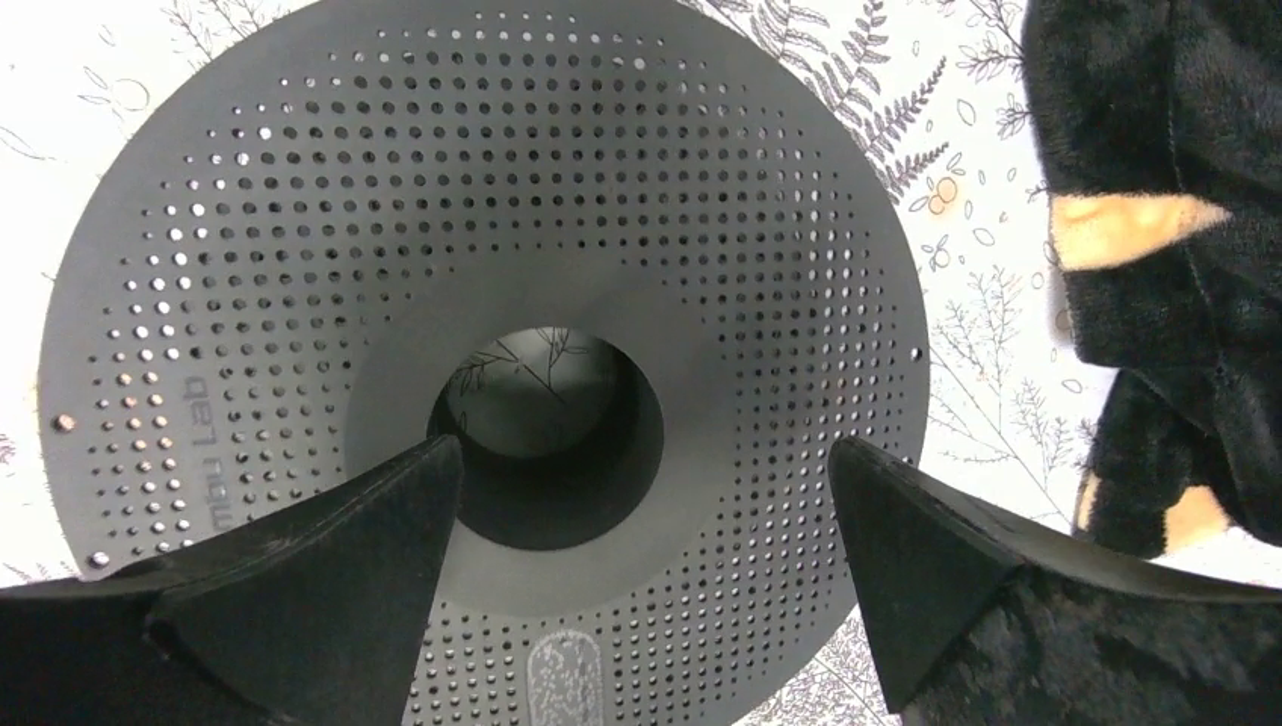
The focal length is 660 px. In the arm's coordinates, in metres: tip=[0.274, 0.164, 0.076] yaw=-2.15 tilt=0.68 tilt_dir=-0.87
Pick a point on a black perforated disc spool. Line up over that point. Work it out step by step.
Black perforated disc spool: at (442, 174)
Going straight down, the gripper lands at: (597, 378)
Gap right in the picture ≈ -0.041 m
Gap up in the picture ≈ 0.061 m
Picture right, in the arm's axes = (cos(yaw), sin(yaw)) = (cos(-2.15), sin(-2.15)) = (-0.547, -0.837)
Picture up, in the arm's axes = (-sin(yaw), cos(yaw)) = (0.837, -0.547)
Move = gap right × picture right + gap up × picture up = -0.041 × (-0.547, -0.837) + 0.061 × (0.837, -0.547) = (0.073, 0.001) m
New position = tip + move = (0.274, 0.164) + (0.073, 0.001) = (0.347, 0.165) m
Distance to move = √(0.073² + 0.001²) = 0.073 m
Already lined up (within 0.02 m)? 0.073 ≥ 0.02, so no
